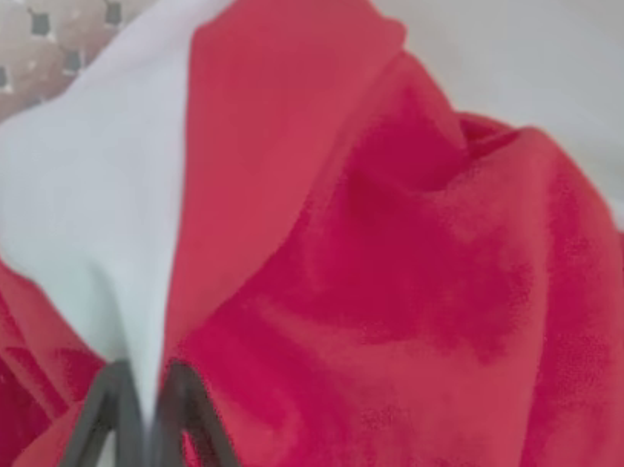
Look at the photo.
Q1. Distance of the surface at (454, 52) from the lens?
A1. Approx. 202 millimetres

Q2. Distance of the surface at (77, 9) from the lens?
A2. Approx. 164 millimetres

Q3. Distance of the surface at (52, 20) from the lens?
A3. Approx. 160 millimetres

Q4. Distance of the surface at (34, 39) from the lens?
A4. Approx. 158 millimetres

